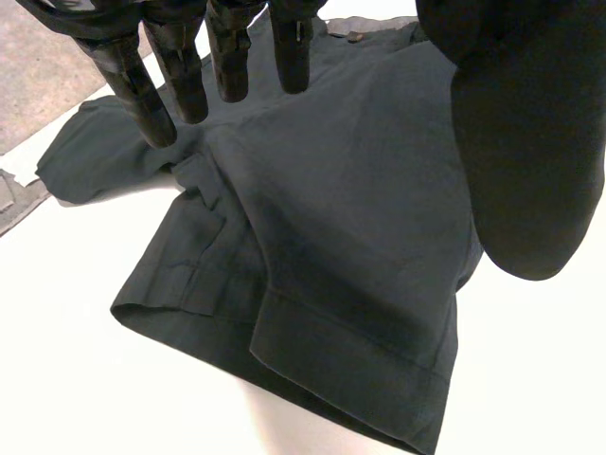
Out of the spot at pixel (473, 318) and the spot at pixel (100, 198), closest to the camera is the spot at pixel (473, 318).
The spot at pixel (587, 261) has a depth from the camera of 27.2 cm.
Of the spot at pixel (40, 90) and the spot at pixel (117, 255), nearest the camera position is the spot at pixel (117, 255).
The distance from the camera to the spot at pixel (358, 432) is 22.2 cm.
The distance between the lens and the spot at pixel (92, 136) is 41.3 cm.
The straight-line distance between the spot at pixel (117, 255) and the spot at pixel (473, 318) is 28.8 cm.
